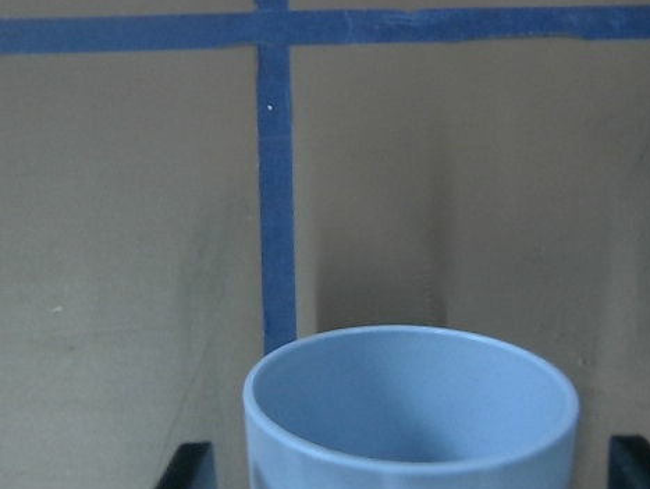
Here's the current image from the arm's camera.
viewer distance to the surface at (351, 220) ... 7.6 in
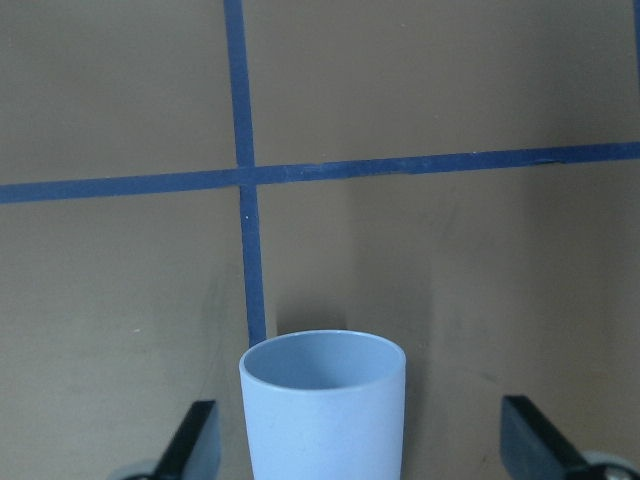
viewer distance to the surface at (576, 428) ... 10.3 in
